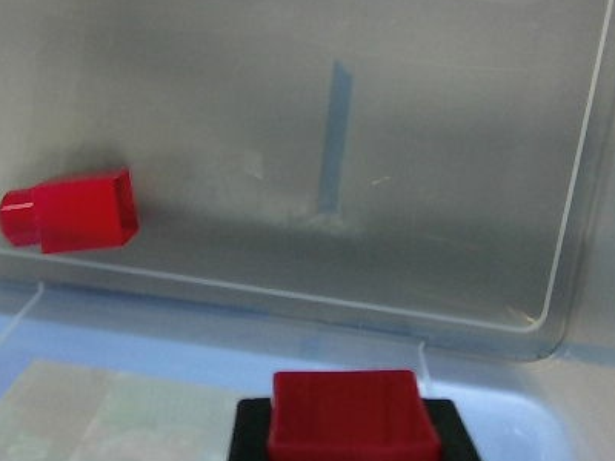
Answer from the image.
Question: What's the minimum gripper opening that fits around the red block at (73, 214) (cm)? No need to be exact.
Answer: ~3 cm

Question: What's the camera's distance to the red block at (73, 214) (cm)? No need to be exact.
Answer: ~31 cm

Question: What is the length of the red block at (73, 214) at its widest or tallest, whichever is longer (cm)? No need to be exact.
Answer: ~6 cm

